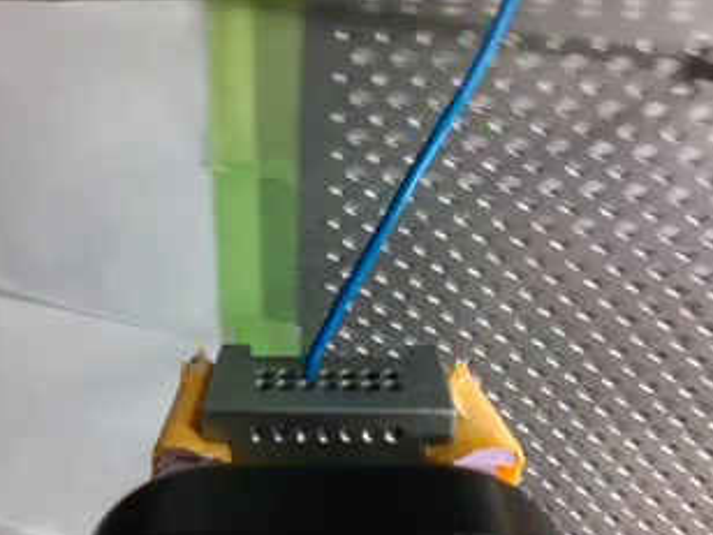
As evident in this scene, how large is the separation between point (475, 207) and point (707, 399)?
0.548 ft

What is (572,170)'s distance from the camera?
1.169 ft

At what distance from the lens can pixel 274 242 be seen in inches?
15.93

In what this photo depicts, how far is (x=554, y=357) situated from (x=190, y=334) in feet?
0.736

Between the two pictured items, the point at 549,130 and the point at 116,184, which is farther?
the point at 116,184

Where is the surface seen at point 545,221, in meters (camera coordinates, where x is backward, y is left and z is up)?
(-0.371, -0.098, 0.024)

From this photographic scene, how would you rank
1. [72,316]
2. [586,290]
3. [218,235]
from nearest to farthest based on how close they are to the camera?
[586,290], [218,235], [72,316]

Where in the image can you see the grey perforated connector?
(329, 401)

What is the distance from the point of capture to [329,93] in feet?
1.194

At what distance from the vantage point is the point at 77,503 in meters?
0.555

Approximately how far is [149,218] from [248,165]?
7.6cm

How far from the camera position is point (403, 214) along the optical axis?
1.254 feet

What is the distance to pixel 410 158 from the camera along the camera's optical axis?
36.9 cm

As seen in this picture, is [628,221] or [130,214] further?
[130,214]

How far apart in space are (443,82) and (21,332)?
1.107ft

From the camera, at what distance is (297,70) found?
14.25 inches

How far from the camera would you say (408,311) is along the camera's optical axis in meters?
0.406

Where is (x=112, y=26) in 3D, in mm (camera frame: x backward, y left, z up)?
(-375, 132, 130)
